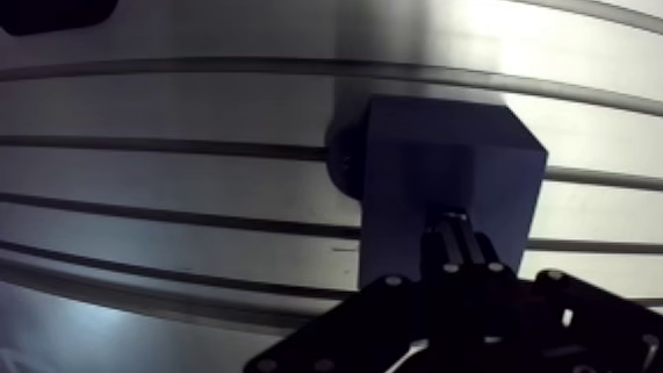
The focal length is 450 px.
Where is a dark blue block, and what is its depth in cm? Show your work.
Location: (456, 156)
Edges: (364, 191), (535, 201)
Size in pixels = √((535 - 364)² + (201 - 191)²) = 171 px
Real size ≈ 7.2 cm
Depth = focal length · real size / size in pixels = 450 · 7.2 / 171 = 18.9 cm
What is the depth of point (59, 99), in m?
0.236
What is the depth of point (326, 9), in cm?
21.3
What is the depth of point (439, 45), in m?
0.220
